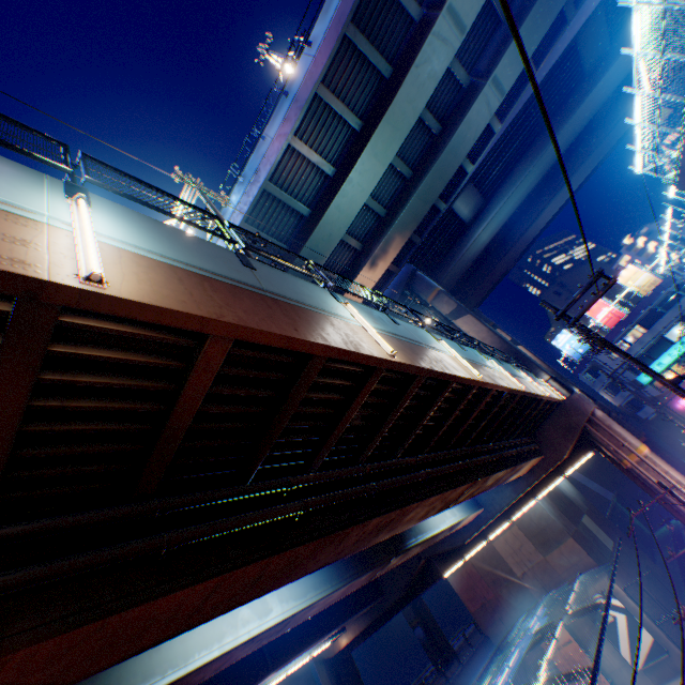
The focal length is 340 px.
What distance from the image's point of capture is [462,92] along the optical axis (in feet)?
69.8

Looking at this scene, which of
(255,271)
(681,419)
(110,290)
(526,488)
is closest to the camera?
(110,290)

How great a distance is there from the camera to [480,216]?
31.7 meters

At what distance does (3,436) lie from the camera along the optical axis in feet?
11.3

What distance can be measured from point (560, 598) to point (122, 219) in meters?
38.6

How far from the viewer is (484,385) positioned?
11.2 meters

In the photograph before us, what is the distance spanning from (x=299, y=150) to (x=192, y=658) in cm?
2076

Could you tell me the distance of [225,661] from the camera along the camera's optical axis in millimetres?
9938

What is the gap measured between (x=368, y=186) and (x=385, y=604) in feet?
100

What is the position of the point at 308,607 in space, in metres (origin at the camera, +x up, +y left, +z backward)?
(-8.98, 1.14, -11.61)

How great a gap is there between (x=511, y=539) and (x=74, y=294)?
1486 inches

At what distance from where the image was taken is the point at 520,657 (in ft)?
72.1

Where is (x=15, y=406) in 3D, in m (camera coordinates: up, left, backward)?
(-0.62, 3.18, -3.33)

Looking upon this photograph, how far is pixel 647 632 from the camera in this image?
23984 millimetres

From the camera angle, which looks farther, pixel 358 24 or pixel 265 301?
pixel 358 24

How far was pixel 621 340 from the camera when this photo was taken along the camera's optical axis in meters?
46.0

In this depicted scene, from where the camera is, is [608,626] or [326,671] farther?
[326,671]

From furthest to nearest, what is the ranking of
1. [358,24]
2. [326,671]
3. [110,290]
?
[326,671]
[358,24]
[110,290]

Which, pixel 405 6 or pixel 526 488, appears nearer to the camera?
pixel 405 6

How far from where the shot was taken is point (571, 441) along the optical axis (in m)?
20.9

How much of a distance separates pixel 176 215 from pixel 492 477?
1633 centimetres

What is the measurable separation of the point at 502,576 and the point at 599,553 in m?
8.24

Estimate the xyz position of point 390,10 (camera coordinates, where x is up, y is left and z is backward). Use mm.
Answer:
(16207, -2323, -16703)
